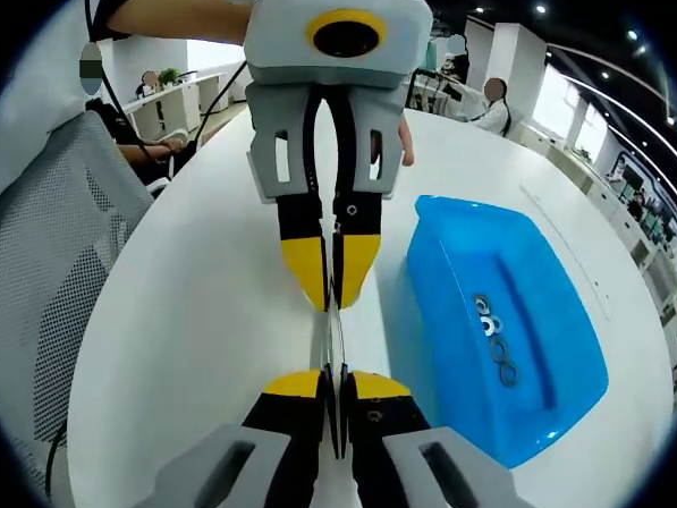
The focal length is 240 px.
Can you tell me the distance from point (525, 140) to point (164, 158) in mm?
3840

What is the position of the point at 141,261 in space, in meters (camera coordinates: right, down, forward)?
(-0.171, 0.004, 0.156)

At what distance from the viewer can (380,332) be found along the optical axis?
5.51 inches

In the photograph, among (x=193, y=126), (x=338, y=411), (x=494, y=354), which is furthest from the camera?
(x=193, y=126)

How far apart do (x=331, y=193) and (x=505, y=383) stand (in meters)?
0.23

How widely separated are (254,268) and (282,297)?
0.03 metres

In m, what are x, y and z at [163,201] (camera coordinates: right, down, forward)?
(-0.199, -0.062, 0.216)

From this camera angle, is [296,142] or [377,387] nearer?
[377,387]

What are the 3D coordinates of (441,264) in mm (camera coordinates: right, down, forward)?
(58, 6, 127)

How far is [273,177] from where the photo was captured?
10.8 centimetres

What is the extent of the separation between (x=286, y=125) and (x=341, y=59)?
0.04m

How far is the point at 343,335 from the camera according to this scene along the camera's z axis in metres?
0.14

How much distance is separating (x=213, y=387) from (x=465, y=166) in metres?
0.44

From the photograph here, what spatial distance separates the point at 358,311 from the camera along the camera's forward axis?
14.9 centimetres

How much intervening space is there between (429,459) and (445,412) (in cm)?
7.3

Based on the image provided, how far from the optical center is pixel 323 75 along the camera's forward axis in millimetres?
85

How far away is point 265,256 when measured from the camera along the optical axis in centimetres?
17.3

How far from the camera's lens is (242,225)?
19.6 centimetres

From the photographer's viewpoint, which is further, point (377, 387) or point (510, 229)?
point (510, 229)

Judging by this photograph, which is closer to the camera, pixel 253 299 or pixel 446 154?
pixel 253 299

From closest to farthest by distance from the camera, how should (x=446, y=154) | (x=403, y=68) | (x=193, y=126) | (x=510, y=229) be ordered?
(x=403, y=68), (x=510, y=229), (x=446, y=154), (x=193, y=126)

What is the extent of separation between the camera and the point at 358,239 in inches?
4.81

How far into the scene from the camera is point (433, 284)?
0.447 ft
